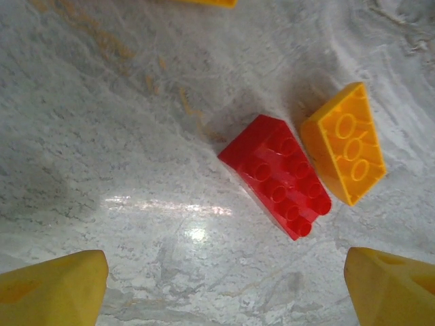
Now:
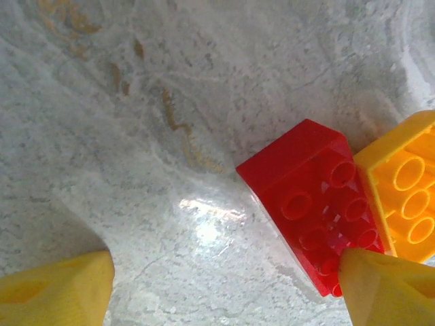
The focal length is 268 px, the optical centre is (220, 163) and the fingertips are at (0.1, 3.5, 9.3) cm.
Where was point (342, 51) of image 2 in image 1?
[291, 45]
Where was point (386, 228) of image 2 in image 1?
[336, 169]
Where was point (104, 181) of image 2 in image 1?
[147, 159]
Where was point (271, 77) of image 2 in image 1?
[247, 69]
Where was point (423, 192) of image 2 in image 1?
[357, 140]
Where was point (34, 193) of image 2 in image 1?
[102, 174]
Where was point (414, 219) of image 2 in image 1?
[354, 161]
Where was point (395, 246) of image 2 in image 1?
[345, 183]
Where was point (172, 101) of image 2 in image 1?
[186, 95]
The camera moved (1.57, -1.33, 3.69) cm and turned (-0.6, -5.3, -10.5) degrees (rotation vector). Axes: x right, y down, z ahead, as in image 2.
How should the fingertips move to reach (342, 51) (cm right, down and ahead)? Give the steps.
In image 1: (291, 45)
Lens distortion: small
Corrected for the turn = (291, 45) rotated by (0.6, 5.3, 10.5) degrees = (340, 55)
Disparity in y = 55 − 51 = 4 px, too small to triangulate
Depth ≈ 8.8 cm
Right of the camera = (x − centre x) × depth ÷ focal length = (342 − 220) × 8.8 ÷ 268 = 4.0 cm
Down from the camera = (y − centre y) × depth ÷ focal length = (51 − 163) × 8.8 ÷ 268 = -3.7 cm
From the fingertips = (right, down, depth) − fingertips = (4.0, -3.7, 8.8) − (0.1, 3.5, 9.3) = (3.9, -7.2, -0.5) cm
Is that point where the fingertips would close? no
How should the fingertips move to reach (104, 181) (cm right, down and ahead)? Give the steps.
In image 1: (147, 159)
Lens distortion: small
Corrected for the turn = (147, 159) rotated by (0.6, 5.3, 10.5) degrees = (175, 146)
Disparity in x = 175 − 104 = 71 px
Pixels from centre = 175 − 220 = -45 px
Depth = (focal length × move right − pixels from centre × move ahead) ÷ disparity = (268 × 1.57 − (-45) × 3.69) ÷ 71 = (420.76 − (-166.05)) ÷ 71 = 586.81 ÷ 71 = 8.3 cm
Right of the camera = (x − centre x) × depth ÷ focal length = (104 − 220) × 8.3 ÷ 268 = -3.6 cm
Down from the camera = (y − centre y) × depth ÷ focal length = (181 − 163) × 8.3 ÷ 268 = 0.6 cm
From the fingertips = (right, down, depth) − fingertips = (-3.6, 0.6, 8.3) − (0.1, 3.5, 9.3) = (-3.7, -2.9, -1.0) cm
Is that point where the fingertips would close? no
